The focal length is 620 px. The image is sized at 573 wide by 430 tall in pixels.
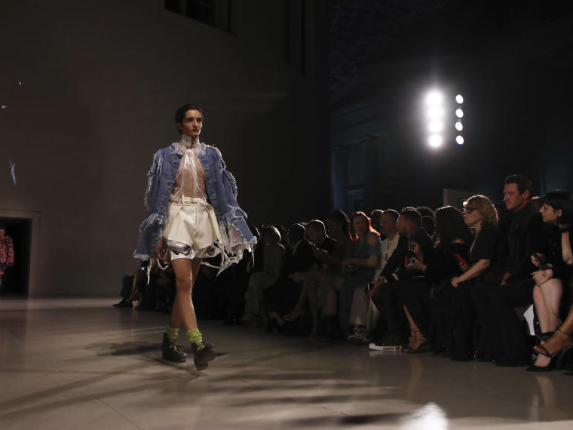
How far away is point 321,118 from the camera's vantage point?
20993 mm

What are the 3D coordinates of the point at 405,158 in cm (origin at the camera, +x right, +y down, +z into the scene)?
(550, -260, 2838)

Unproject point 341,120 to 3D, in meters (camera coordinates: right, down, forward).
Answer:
(2.95, -5.02, 32.68)

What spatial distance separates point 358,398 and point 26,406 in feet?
5.65

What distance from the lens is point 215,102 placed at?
17.3 meters

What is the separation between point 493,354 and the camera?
4860mm

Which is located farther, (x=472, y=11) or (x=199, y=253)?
(x=472, y=11)

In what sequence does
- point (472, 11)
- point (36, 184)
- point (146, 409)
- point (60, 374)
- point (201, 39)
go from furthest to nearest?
1. point (472, 11)
2. point (201, 39)
3. point (36, 184)
4. point (60, 374)
5. point (146, 409)

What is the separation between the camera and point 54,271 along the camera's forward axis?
14.7 meters

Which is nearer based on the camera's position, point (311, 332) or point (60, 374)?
point (60, 374)

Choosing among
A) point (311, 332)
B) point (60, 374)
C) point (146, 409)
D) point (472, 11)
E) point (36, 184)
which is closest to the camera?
point (146, 409)

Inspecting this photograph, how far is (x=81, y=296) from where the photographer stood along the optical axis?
14518 millimetres

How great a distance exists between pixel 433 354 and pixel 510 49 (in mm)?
18857

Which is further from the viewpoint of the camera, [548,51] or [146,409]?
[548,51]

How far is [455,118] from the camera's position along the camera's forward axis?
51.6 feet

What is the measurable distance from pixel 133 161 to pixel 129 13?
374 centimetres

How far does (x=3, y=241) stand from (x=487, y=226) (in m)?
12.6

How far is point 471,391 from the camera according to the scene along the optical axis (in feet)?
11.8

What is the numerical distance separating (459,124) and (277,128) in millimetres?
5728

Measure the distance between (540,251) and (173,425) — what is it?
10.4ft

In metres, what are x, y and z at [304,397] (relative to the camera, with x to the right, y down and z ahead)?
(0.10, 1.01, 3.41)

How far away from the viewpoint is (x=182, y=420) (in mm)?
2871

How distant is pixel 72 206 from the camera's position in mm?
14879
